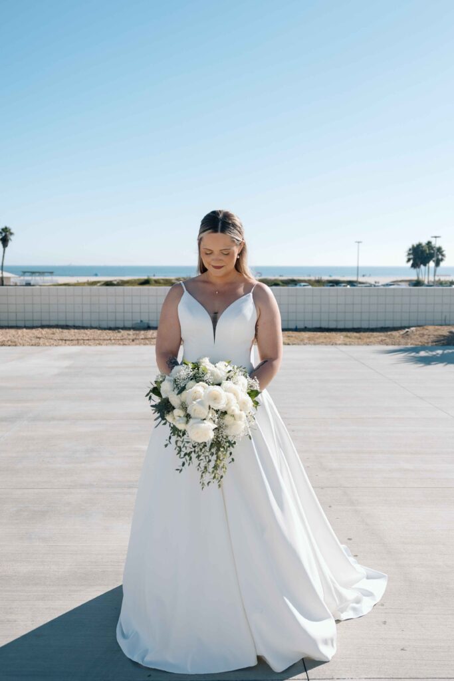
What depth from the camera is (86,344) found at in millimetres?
12539

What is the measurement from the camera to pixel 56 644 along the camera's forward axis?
8.84ft

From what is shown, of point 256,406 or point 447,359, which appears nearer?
point 256,406

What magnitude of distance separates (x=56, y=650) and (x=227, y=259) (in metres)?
1.87

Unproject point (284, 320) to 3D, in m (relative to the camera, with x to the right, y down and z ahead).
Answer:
(1.36, -0.48, 14.70)

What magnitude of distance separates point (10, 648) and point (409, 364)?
8.53 meters

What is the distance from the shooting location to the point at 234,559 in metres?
2.59

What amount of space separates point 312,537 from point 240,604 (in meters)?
0.47

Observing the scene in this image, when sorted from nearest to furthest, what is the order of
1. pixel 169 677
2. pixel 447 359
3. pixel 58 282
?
pixel 169 677
pixel 447 359
pixel 58 282

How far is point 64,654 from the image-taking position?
262 centimetres

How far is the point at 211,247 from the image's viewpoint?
284cm

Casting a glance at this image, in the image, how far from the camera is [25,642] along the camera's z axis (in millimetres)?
2693

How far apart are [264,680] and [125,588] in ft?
2.42

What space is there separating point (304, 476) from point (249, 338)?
71 cm

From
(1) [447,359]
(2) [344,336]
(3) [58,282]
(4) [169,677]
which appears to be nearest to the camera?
(4) [169,677]

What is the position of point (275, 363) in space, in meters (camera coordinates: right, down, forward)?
(0.22, 0.10, 2.82)

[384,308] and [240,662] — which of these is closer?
[240,662]

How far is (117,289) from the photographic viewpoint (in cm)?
1452

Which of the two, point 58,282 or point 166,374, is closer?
point 166,374

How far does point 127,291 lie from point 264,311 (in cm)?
1196

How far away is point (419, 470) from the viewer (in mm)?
4961

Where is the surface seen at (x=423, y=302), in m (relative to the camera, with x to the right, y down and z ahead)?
(4.70, -0.91, 14.76)

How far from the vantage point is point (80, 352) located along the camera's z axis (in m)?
11.4
